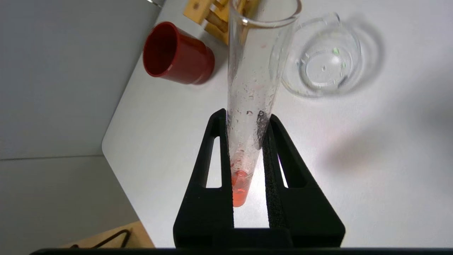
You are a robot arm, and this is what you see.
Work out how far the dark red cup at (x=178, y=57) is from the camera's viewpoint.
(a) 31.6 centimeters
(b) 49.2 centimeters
(a) 31.6 centimeters

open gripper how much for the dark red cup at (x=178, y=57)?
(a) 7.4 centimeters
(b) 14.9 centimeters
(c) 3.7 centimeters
(a) 7.4 centimeters

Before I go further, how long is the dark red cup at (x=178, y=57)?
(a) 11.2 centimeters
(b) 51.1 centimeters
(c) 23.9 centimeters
(a) 11.2 centimeters

